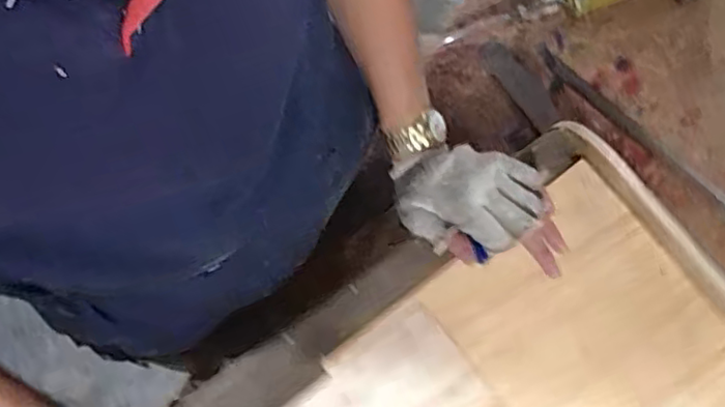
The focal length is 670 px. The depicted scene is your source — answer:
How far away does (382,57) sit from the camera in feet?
1.795

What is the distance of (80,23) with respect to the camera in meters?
0.249

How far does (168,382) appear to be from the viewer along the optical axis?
4.162 ft

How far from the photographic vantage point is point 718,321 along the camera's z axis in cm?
54.0

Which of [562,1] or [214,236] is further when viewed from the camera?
[562,1]

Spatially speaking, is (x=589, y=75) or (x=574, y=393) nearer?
(x=574, y=393)

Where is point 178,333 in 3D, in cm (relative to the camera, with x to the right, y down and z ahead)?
(-15.9, 11.4, 60.2)

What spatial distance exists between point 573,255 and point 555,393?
0.117 metres

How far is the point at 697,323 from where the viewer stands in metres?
0.544

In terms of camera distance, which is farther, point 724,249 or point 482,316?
point 724,249

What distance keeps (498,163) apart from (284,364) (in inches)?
9.67

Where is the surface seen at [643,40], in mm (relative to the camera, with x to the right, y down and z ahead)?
(310, -179, 715)

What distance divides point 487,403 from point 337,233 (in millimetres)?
217

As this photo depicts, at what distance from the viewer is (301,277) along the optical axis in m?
0.643

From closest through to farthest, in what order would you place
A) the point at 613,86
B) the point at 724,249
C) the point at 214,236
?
the point at 214,236 → the point at 724,249 → the point at 613,86

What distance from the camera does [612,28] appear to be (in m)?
0.719

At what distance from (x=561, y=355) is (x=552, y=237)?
10.1cm

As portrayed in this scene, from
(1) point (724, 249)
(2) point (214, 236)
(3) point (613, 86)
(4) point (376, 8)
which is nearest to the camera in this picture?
(2) point (214, 236)

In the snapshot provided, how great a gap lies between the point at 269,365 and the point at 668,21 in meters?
0.556

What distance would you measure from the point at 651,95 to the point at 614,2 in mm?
114

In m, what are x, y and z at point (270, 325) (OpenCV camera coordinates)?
(-0.084, 0.114, 0.636)

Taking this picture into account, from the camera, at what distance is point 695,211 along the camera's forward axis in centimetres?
65.1

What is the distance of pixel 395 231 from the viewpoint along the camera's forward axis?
2.128 feet
